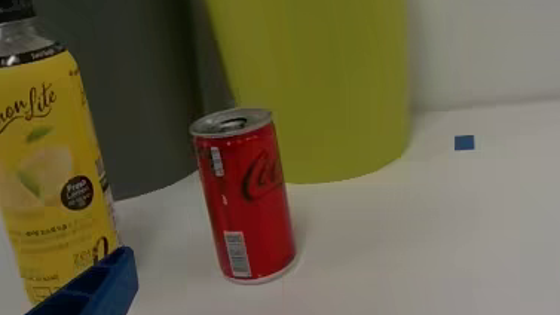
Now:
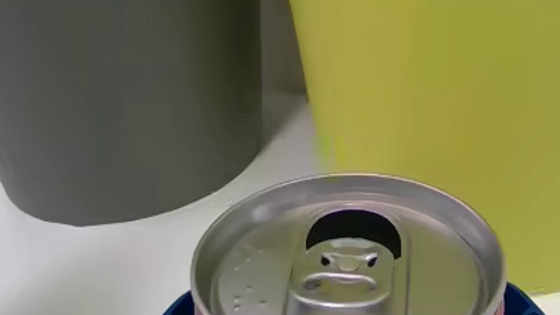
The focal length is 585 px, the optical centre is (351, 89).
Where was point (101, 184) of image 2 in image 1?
[127, 172]
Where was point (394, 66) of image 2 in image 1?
[274, 72]
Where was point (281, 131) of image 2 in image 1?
hidden
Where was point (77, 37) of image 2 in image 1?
[116, 87]
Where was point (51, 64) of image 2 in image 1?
[102, 103]
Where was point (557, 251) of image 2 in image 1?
[364, 151]
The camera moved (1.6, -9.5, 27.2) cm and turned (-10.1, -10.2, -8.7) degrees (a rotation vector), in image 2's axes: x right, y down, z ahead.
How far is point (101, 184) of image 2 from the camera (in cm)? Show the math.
Same point in image 1: (127, 172)
Lens distortion: small
With the camera's turn undone = (127, 172) rotated by (10.1, 10.2, 8.7) degrees = (239, 42)
Shift in y = 42 − 184 = -142 px
Pixels from centre = 42 − 89 = -47 px
Depth = (focal length × move down − pixels from centre × move ahead) ÷ shift = (585 × (-9.5) − (-47) × 27.2) ÷ (-142) = (-5557.5 − (-1278.4)) ÷ (-142) = -4279.1 ÷ (-142) = 30.1 cm
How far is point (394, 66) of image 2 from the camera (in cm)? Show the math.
Same point in image 1: (274, 72)
Lens distortion: small
With the camera's turn undone = (274, 72) rotated by (10.1, 10.2, 8.7) degrees = (389, -36)
Shift in y = -36 − 66 = -102 px
Pixels from centre = -36 − 89 = -125 px
Depth = (focal length × move down − pixels from centre × move ahead) ÷ shift = (585 × (-9.5) − (-125) × 27.2) ÷ (-102) = (-5557.5 − (-3400)) ÷ (-102) = -2157.5 ÷ (-102) = 21.2 cm
